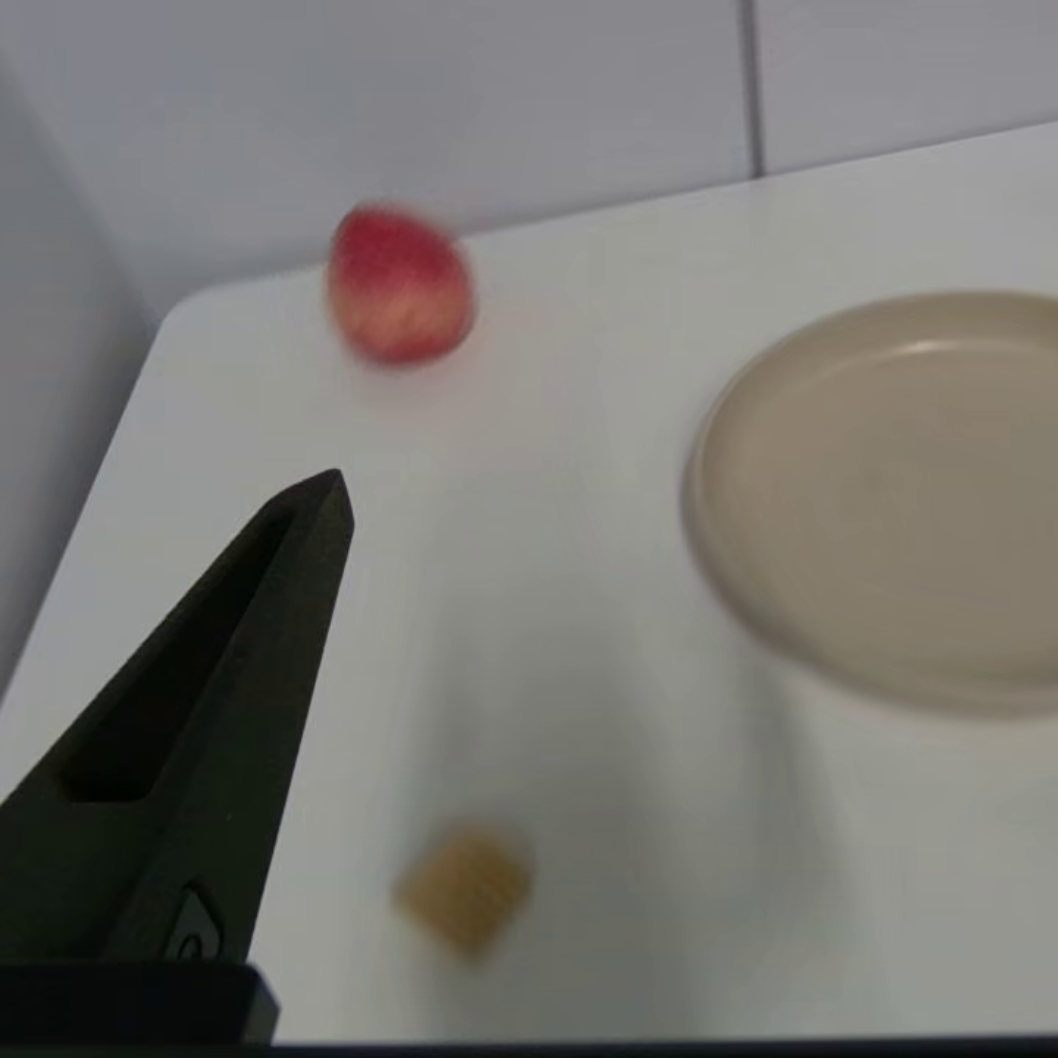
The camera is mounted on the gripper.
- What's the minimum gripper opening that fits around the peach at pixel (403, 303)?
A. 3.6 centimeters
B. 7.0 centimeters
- B.
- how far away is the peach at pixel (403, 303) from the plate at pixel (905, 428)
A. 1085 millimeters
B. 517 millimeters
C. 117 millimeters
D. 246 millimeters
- D.
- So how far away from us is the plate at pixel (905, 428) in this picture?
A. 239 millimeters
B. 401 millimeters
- B.
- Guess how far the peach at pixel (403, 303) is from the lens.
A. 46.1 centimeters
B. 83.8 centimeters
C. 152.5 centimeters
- A.
